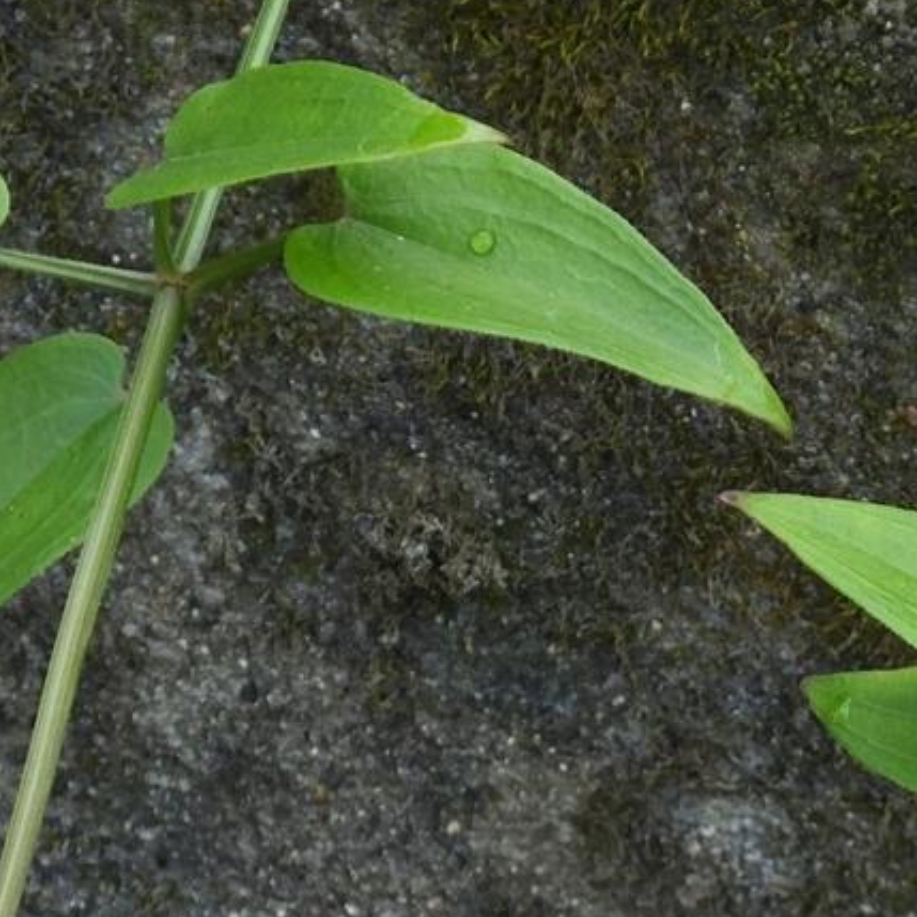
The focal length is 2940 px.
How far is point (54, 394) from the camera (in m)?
0.26
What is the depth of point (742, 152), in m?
0.31
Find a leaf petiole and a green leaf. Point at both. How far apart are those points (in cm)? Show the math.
Leaf petiole: at (75, 272), depth ≈ 25.0 cm
Green leaf: at (520, 272), depth ≈ 23.7 cm
Difference across the image ≈ 3.9 cm
Depth difference = 25.0 - 23.7 = 1.3 cm
Distance = sqrt(difference across the image^2 + depth difference^2) = sqrt(3.9^2 + 1.3^2) = 4.1 cm
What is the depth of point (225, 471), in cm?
31.8
